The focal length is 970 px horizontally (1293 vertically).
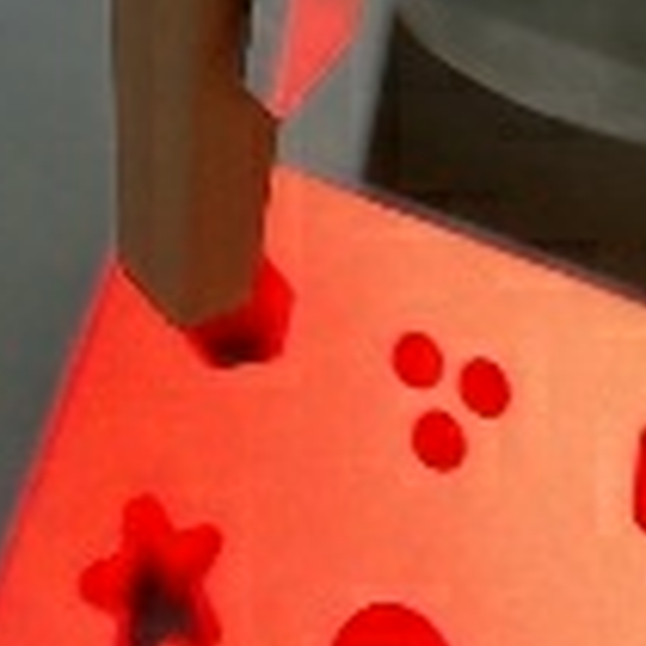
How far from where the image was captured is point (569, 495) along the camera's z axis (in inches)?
11.70

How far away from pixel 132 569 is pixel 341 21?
0.590 feet

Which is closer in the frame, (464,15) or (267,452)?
(267,452)

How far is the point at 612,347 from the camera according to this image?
318 millimetres

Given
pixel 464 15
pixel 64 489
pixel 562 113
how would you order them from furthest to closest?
pixel 464 15 > pixel 562 113 > pixel 64 489

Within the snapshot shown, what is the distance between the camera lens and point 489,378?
0.313 m

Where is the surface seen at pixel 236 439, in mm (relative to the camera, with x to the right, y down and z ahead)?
(-26, 25, 290)

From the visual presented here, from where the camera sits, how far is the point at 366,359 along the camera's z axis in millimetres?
305

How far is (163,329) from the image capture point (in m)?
0.300

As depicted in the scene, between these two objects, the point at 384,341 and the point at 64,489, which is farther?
the point at 384,341

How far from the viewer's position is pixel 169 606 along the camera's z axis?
1.014ft

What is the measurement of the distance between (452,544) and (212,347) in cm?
9.8

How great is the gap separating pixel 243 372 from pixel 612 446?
10.8 cm

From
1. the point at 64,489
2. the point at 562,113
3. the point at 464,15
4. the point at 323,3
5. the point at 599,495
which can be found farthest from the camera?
the point at 464,15

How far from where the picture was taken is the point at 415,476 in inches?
11.52

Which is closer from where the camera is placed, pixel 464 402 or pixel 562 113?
pixel 464 402

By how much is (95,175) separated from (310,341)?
0.123 metres

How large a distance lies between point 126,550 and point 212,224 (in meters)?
0.123

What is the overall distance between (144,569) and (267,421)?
54 millimetres

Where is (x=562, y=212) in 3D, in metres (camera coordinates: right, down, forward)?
(0.086, -0.031, 0.372)

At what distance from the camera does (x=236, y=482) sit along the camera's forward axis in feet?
0.935

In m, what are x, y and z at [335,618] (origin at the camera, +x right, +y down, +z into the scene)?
(0.002, 0.059, 0.274)

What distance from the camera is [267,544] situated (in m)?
0.279
